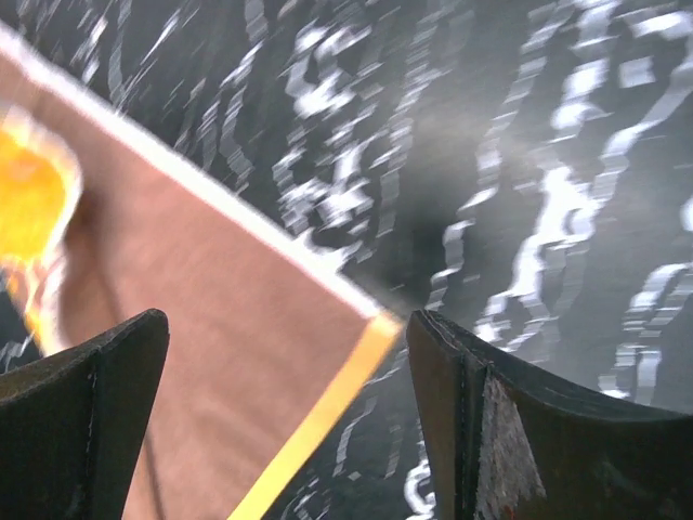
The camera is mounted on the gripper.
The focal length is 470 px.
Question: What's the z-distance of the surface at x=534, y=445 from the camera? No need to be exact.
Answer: 71 millimetres

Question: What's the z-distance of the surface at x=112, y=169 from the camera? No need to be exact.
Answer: 264 millimetres

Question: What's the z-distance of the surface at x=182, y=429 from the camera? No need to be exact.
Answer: 282 millimetres

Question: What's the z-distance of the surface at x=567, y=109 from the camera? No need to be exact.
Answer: 217 millimetres

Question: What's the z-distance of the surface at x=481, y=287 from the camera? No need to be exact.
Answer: 237 millimetres

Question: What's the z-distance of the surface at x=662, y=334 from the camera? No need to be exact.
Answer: 225 millimetres

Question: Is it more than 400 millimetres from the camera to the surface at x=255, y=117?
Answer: No

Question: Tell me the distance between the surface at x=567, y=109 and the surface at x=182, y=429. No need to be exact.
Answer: 272 millimetres

